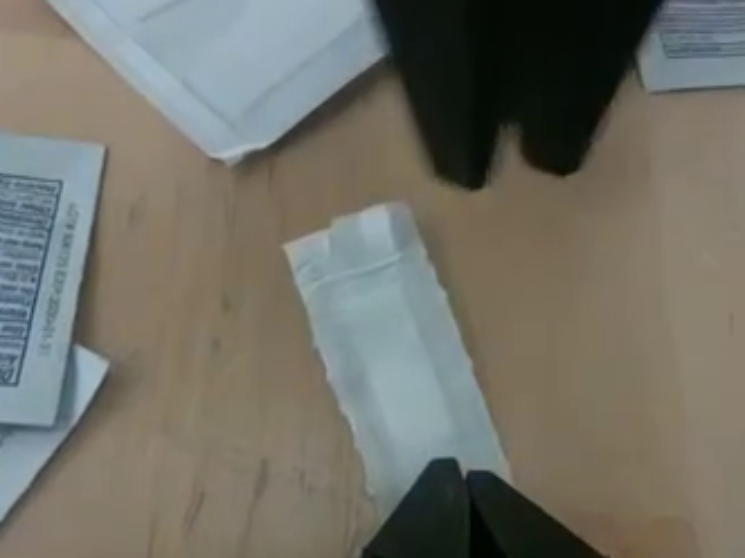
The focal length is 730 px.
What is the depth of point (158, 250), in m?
0.115
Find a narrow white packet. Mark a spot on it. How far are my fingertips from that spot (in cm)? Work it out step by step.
Where the fingertips would meet: pixel (472, 500), depth ~ 11.0 cm
Narrow white packet: pixel (377, 300), depth ~ 12.0 cm
Forward = object depth - fingertip depth = 12.0 - 11.0 = 1.0 cm
Right of the fingertips ~ -1.5 cm
Down from the fingertips ~ -3.1 cm
Distance = sqrt(forward**2 + right**2 + down**2) = sqrt(1.0**2 + (-1.5)**2 + (-3.1)**2) = 3.6 cm
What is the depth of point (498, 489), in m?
0.098
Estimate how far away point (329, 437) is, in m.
0.110
